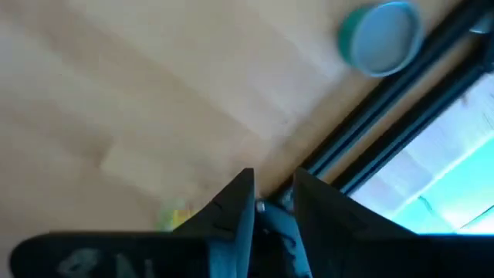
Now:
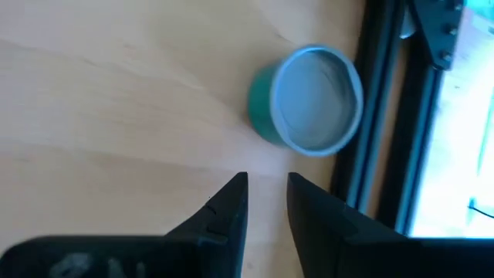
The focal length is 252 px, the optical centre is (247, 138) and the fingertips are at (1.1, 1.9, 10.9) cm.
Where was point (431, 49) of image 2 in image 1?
[487, 53]
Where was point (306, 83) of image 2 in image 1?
[386, 26]
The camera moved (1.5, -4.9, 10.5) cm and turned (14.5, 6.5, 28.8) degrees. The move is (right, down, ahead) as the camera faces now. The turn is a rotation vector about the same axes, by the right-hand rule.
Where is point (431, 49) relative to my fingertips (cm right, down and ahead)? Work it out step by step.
Same point in image 1: (487, 53)
Lens distortion: small
Corrected for the turn = (487, 53) rotated by (-14.5, -6.5, -28.8) degrees = (377, 41)
Shift in x = 377 − 431 = -54 px
Pixels from centre = 377 − 247 = 130 px
Depth = (focal length × move right − pixels from centre × move ahead) / shift = (252 × 1.5 − 130 × 10.5) / (-54) = (378 − 1365) / (-54) = -987 / (-54) = 18.3 cm
Right of the camera ≈ 13.7 cm
Down from the camera ≈ -6.5 cm
From the fingertips = (right, down, depth) − fingertips = (13.7, -6.5, 18.3) − (1.1, 1.9, 10.9) = (12.6, -8.4, 7.4) cm
Would the fingertips close on that exact spot? no
